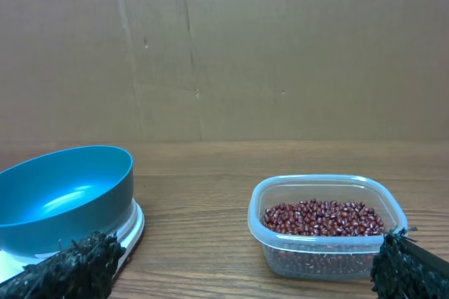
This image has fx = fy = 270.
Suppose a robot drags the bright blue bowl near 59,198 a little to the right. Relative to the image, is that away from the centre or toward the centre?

Toward the centre

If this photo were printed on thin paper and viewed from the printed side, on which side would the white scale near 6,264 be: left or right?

Left

